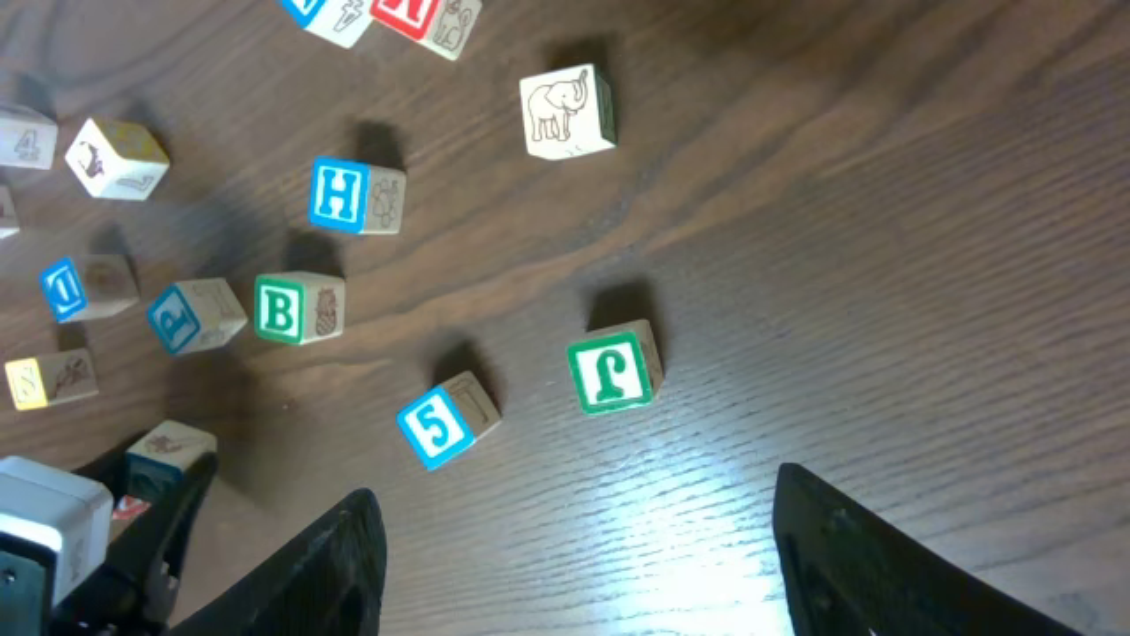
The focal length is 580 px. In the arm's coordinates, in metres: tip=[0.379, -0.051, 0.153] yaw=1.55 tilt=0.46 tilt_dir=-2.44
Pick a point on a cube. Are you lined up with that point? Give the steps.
Cube: pixel (613, 359)
Going straight down, the gripper lands at: (676, 364)
Gap right in the image ≈ -0.021 m
Gap up in the image ≈ 0.006 m
Image right, in the arm's axes = (cos(yaw), sin(yaw)) = (cos(1.55), sin(1.55)) = (0.021, 1.000)
Image up, in the arm's axes = (-sin(yaw), cos(yaw)) = (-1.000, 0.021)
Move = gap right * image right + gap up * image up = -0.021 * (0.021, 1.000) + 0.006 * (-1.000, 0.021) = (-0.006, -0.021) m
Target = tip + move = (0.379, -0.051) + (-0.006, -0.021) = (0.373, -0.072) m
Length of the move = sqrt((-0.006)^2 + (-0.021)^2) = 0.022 m
Lined up (within 0.02 m)? 0.022 >= 0.02, so no
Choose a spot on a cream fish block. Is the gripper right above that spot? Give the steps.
Cream fish block: pixel (53, 380)
Going straight down, the gripper lands at: (676, 364)
Gap right in the image ≈ -0.368 m
Gap up in the image ≈ -0.031 m
Image right, in the arm's axes = (cos(yaw), sin(yaw)) = (cos(1.55), sin(1.55)) = (0.021, 1.000)
Image up, in the arm's axes = (-sin(yaw), cos(yaw)) = (-1.000, 0.021)
Move = gap right * image right + gap up * image up = -0.368 * (0.021, 1.000) + (-0.031) * (-1.000, 0.021) = (0.023, -0.369) m
Target = tip + move = (0.379, -0.051) + (0.023, -0.369) = (0.402, -0.420) m
Length of the move = sqrt(0.023^2 + (-0.369)^2) = 0.370 m
Lined up (within 0.02 m)? 0.370 >= 0.02, so no
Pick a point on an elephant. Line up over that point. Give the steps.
Elephant: pixel (558, 98)
Going straight down, the gripper lands at: (676, 364)
Gap right in the image ≈ -0.043 m
Gap up in the image ≈ 0.106 m
Image right, in the arm's axes = (cos(yaw), sin(yaw)) = (cos(1.55), sin(1.55)) = (0.021, 1.000)
Image up, in the arm's axes = (-sin(yaw), cos(yaw)) = (-1.000, 0.021)
Move = gap right * image right + gap up * image up = -0.043 * (0.021, 1.000) + 0.106 * (-1.000, 0.021) = (-0.107, -0.041) m
Target = tip + move = (0.379, -0.051) + (-0.107, -0.041) = (0.272, -0.092) m
Length of the move = sqrt((-0.107)^2 + (-0.041)^2) = 0.115 m
Lined up to begin with (within 0.02 m)? 0.115 >= 0.02, so no
